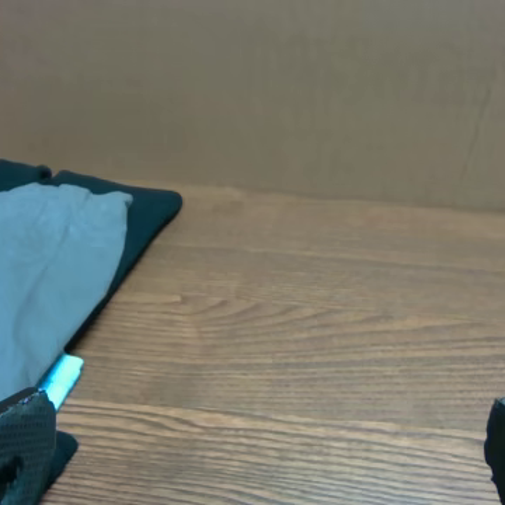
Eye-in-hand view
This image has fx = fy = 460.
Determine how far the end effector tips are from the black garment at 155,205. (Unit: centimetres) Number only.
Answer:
44.0
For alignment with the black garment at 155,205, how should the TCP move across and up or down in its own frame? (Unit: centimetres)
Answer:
left by 13.3, down by 10.2
